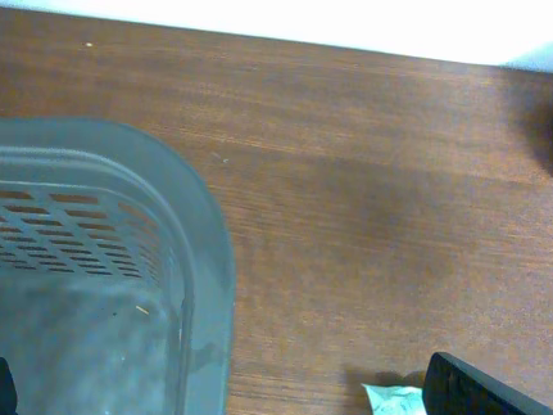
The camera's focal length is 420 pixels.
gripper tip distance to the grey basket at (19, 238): 25.8 cm
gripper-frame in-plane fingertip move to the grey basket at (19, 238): left by 14.9 cm / down by 6.6 cm
